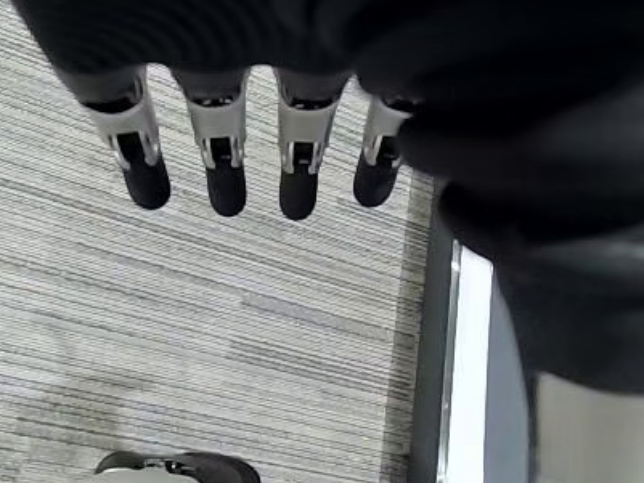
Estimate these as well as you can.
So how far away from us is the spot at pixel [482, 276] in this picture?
603 mm.

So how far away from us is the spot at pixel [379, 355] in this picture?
696 mm.

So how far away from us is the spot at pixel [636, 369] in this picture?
62 mm.

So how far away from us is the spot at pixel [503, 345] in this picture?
575 mm.

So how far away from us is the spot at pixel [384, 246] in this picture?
767 mm.

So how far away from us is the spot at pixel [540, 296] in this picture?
62 mm.

